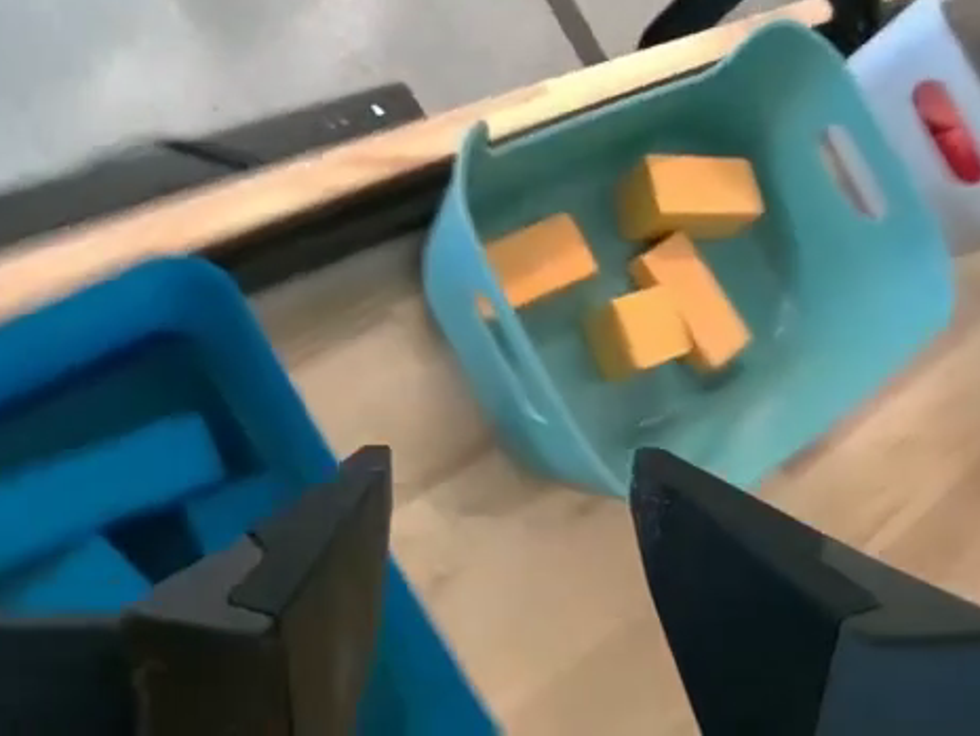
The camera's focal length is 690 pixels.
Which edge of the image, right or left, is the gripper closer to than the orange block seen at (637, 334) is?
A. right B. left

B. left

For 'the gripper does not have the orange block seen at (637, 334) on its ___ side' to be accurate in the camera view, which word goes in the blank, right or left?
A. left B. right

A. left

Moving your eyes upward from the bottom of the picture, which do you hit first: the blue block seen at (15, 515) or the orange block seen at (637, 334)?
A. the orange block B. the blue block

B. the blue block

